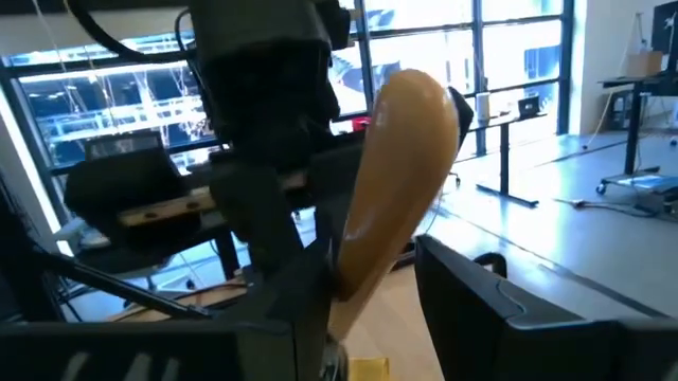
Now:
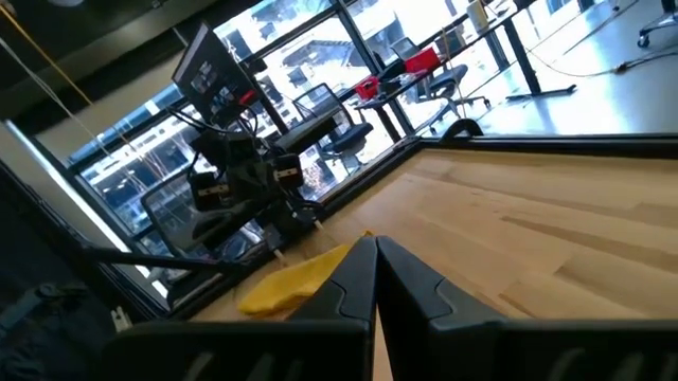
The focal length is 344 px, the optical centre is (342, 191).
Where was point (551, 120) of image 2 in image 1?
[507, 225]
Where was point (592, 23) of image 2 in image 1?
[562, 150]
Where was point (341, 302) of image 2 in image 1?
on the gripper
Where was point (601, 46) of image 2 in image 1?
[564, 174]
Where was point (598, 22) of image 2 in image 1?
[567, 151]
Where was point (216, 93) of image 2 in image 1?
hidden
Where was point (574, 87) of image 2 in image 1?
[537, 203]
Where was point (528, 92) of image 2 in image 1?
[496, 189]
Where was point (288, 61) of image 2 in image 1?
hidden
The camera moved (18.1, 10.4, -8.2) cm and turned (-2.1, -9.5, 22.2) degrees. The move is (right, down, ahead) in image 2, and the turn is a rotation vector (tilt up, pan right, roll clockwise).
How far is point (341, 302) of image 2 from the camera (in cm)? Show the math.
In image 1: it moves with the camera, so can't triangulate
Estimated depth ≈ 6.4 cm
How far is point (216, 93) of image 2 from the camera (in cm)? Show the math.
In image 1: hidden, so can't triangulate
Estimated depth ≈ 137.5 cm
